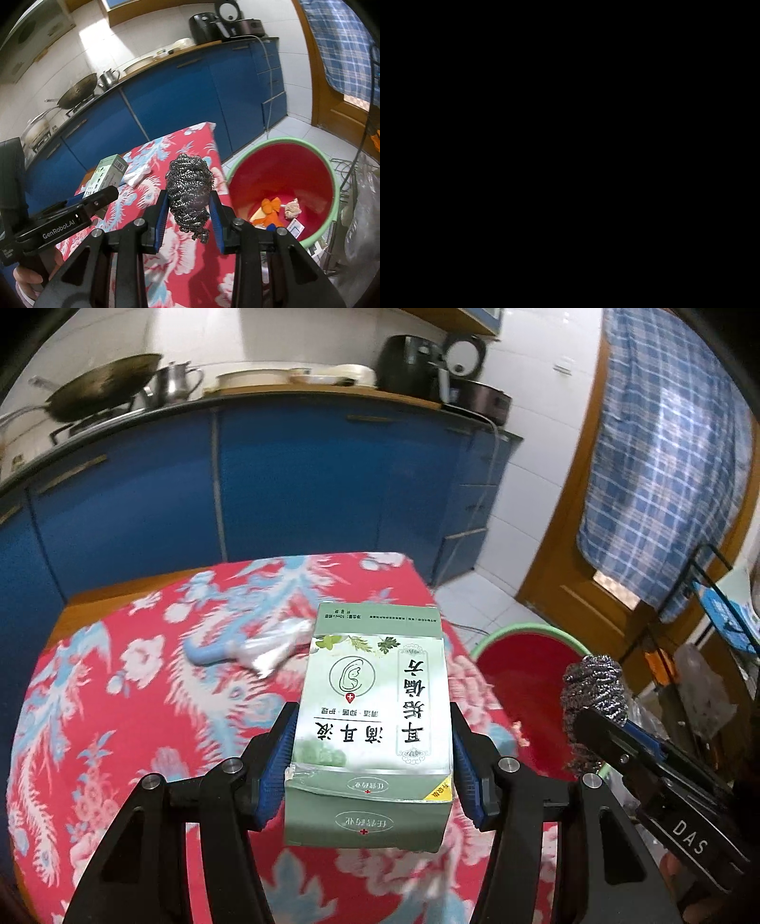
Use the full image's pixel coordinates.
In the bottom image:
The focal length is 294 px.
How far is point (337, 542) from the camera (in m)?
0.78
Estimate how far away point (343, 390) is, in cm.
46.4
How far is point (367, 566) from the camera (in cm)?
40.3
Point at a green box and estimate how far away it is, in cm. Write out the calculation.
Location: (375, 701)
Opposite edges: (296, 722), (452, 729)
Apparent size = √((452 − 296)² + (729 − 722)²) = 156 px
Real size ≈ 5.5 cm
Distance = focal length × real size / apparent size = 294 × 5.5 / 156 = 10.4 cm
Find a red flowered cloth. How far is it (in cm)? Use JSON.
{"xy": [143, 687], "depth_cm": 21.8}
